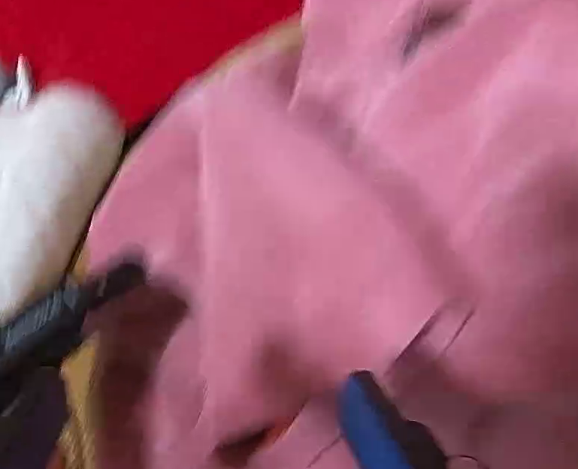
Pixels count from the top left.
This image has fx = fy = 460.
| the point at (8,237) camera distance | 20 inches |
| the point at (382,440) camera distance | 4 inches |
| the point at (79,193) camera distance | 22 inches |
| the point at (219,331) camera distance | 8 inches |
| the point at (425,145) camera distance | 8 inches |
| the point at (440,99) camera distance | 8 inches |
